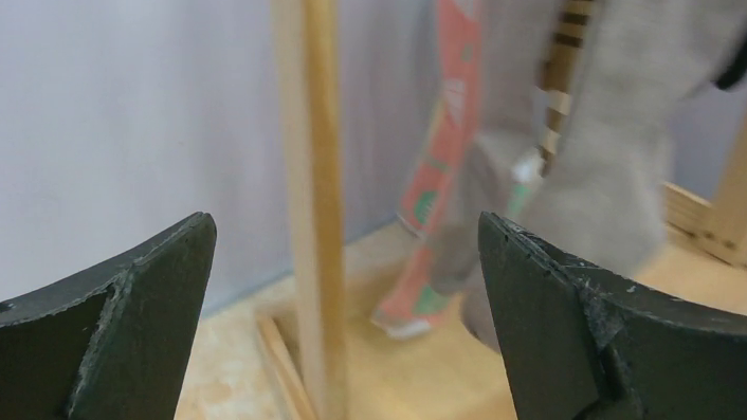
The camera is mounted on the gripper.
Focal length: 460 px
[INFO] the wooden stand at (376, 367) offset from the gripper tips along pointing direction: 48 mm
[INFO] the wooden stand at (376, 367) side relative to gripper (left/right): Right
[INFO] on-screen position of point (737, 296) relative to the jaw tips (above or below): Below
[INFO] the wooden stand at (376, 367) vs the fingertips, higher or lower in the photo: Lower
